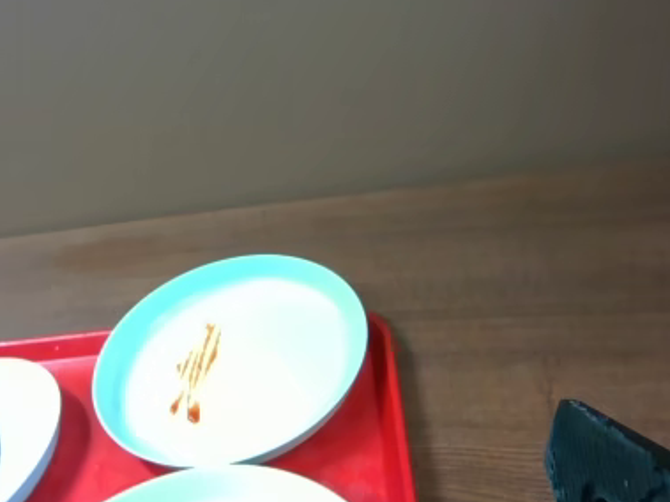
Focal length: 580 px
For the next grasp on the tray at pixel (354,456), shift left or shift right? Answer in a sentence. To reach the tray at pixel (354,456), the hand has to go right.
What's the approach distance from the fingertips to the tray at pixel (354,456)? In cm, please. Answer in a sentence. The approach-axis offset between the TCP and the tray at pixel (354,456) is 15.8 cm.
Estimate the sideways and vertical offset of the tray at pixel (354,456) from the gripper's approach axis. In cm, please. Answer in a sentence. The alignment correction needed for the tray at pixel (354,456) in the tool frame is 4.4 cm right and 17.9 cm down.
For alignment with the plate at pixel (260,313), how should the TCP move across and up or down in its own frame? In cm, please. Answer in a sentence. Aligning the claw with the plate at pixel (260,313) in gripper coordinates takes 1.1 cm left and 17.5 cm down.
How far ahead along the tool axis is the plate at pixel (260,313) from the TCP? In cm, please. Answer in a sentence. The fingertips would draw even with the plate at pixel (260,313) after a forward move of 29.0 cm.
